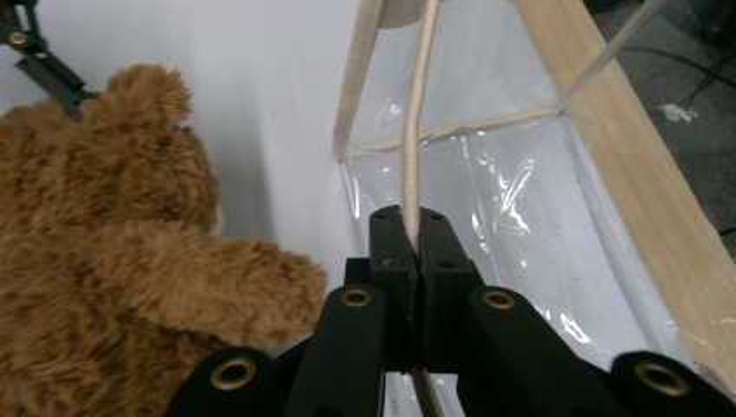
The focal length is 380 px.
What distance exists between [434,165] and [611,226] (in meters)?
0.15

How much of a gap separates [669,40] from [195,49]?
1530mm

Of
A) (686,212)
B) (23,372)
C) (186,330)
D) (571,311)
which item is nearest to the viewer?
(23,372)

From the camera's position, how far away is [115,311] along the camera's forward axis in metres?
0.16

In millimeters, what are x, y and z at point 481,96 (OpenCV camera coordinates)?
(102, -100, 337)

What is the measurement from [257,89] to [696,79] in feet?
4.85

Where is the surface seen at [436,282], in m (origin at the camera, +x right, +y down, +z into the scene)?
(0.014, 0.015, 0.076)

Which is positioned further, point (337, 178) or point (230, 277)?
point (337, 178)

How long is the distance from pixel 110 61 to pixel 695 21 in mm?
1710

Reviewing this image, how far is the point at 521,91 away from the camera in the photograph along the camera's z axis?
34.0 cm

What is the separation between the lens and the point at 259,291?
171 millimetres

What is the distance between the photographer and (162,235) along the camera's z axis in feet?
0.58

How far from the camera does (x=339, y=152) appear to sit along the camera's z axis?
11.68 inches

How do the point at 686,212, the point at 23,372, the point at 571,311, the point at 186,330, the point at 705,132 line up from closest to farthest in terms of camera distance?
the point at 23,372
the point at 186,330
the point at 571,311
the point at 686,212
the point at 705,132

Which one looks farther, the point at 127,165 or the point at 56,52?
the point at 56,52

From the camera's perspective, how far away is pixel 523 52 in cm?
35.5

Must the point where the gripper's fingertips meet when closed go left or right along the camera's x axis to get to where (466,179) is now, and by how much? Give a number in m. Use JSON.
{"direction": "right", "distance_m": 0.072}

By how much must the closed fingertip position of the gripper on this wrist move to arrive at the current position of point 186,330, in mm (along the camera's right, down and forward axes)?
(-94, 51, 64)

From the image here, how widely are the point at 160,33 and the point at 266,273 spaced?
0.965ft

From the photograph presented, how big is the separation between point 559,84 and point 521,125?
0.06m

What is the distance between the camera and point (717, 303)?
0.29 metres

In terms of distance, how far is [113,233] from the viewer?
0.574 feet

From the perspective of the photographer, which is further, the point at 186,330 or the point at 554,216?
the point at 554,216

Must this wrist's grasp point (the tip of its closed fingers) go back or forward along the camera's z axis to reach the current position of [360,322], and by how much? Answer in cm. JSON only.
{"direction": "back", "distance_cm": 4.9}

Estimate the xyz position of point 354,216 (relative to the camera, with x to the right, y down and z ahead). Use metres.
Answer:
(-0.010, 0.006, 0.297)

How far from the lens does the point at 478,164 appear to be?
315 mm

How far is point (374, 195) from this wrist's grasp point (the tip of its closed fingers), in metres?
0.19
